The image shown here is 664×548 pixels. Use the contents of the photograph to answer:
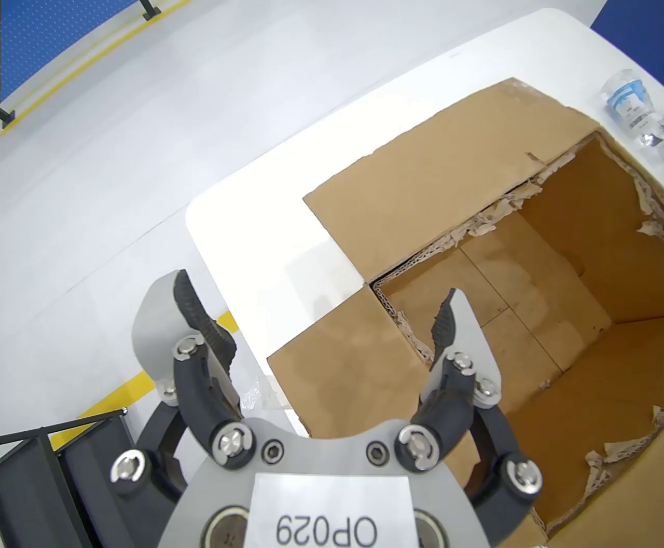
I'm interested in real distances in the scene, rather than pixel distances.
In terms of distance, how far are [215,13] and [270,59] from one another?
0.725 meters

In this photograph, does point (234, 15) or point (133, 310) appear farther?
point (234, 15)

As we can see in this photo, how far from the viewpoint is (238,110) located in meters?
1.328

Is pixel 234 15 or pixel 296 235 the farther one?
pixel 234 15

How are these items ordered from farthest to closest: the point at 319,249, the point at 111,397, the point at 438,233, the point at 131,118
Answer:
1. the point at 131,118
2. the point at 111,397
3. the point at 319,249
4. the point at 438,233

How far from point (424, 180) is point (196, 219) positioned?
37.6cm

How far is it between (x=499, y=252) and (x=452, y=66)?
1.331 feet

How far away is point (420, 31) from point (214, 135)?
1.348 m

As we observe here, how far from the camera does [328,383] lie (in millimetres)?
212

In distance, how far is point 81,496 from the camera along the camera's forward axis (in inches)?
36.00

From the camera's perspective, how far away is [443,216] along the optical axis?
0.220 metres

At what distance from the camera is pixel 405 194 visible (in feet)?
0.761

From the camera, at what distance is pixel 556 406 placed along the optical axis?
0.869 feet

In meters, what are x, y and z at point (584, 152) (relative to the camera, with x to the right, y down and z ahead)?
(0.293, -0.142, 0.252)

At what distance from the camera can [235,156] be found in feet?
4.108

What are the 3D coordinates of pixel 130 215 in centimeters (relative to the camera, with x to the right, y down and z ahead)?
(-98.7, -32.9, 124.2)

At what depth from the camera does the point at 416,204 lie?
22.7 centimetres

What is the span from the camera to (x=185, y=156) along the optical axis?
4.232 ft

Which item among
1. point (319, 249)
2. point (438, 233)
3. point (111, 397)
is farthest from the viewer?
point (111, 397)

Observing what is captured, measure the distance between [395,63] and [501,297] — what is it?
156.3 cm

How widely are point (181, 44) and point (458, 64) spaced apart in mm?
1955

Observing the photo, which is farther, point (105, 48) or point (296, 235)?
point (105, 48)

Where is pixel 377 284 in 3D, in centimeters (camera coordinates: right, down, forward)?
(4.9, 0.5, 22.2)
